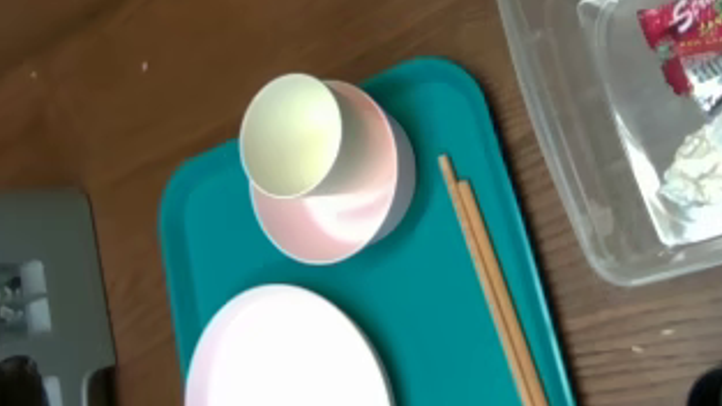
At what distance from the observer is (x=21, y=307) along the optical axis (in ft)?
2.06

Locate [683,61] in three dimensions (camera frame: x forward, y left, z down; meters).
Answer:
(0.384, -0.172, -0.075)

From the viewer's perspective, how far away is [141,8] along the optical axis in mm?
682

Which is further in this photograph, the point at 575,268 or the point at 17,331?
the point at 17,331

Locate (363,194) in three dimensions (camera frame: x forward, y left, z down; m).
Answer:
(0.478, -0.002, -0.006)

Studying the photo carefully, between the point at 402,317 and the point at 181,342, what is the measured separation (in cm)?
19.8

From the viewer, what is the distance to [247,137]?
476 millimetres

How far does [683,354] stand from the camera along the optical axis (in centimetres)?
41.4

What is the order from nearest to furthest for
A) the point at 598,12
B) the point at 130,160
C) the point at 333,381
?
the point at 598,12 < the point at 333,381 < the point at 130,160

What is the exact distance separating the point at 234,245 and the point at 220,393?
0.11m

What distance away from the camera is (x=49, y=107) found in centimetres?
74.9

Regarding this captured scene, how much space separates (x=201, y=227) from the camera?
2.038ft

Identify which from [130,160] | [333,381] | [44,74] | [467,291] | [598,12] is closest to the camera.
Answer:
[598,12]

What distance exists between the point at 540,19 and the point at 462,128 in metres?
0.11

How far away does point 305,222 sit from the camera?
504 mm

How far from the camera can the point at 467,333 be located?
0.49 meters

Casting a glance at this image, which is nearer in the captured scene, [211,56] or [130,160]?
[211,56]

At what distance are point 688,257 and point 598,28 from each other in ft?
0.48

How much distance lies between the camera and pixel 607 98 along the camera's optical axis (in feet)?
1.44

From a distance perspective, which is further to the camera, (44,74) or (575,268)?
(44,74)

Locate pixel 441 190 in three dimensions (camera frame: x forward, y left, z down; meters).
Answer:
(0.499, -0.054, -0.009)

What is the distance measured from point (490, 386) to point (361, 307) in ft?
0.35

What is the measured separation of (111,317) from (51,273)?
2.53 inches
